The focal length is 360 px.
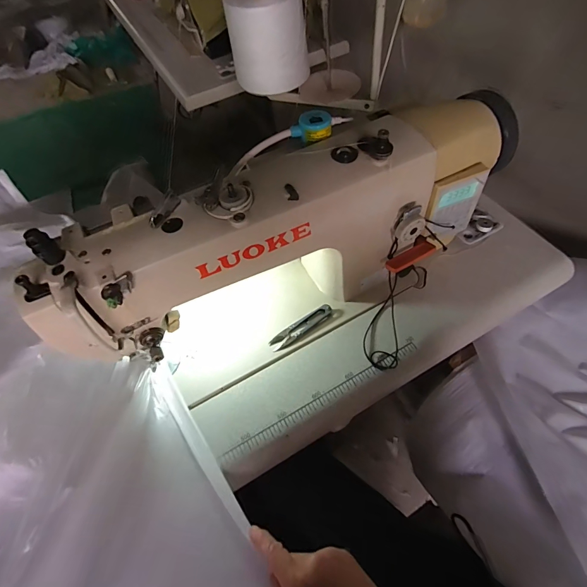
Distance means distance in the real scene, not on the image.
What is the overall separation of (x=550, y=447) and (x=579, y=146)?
0.501 m

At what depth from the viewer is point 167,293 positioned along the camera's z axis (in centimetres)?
37.0

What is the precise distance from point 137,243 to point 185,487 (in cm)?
27.7

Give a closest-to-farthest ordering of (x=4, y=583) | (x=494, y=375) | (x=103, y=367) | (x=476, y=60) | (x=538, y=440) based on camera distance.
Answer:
(x=4, y=583)
(x=103, y=367)
(x=538, y=440)
(x=494, y=375)
(x=476, y=60)

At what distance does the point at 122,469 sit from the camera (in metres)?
0.421

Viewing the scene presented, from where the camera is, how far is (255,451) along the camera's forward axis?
44.7 centimetres

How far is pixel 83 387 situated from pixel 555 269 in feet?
2.297

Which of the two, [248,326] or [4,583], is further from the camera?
[248,326]

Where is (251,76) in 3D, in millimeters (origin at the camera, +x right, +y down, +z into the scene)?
(-83, -435, 695)

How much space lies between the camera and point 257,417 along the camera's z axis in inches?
18.38

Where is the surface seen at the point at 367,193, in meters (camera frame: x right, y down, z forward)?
(0.084, -0.113, 0.391)

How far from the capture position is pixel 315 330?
0.521m

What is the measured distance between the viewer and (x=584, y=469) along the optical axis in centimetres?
54.4

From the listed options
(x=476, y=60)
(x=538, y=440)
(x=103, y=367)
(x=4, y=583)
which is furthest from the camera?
(x=476, y=60)

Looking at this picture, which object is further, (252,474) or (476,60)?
(476,60)

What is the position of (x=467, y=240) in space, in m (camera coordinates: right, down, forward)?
(0.298, -0.092, 0.590)

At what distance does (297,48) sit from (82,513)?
78.3 centimetres

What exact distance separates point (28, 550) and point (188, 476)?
5.90 inches

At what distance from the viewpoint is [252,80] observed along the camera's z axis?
70.2 cm

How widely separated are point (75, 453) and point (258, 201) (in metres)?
0.348

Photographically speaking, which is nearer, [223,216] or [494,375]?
[223,216]

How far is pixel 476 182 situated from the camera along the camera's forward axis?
446 mm

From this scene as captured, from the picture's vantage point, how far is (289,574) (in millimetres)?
339
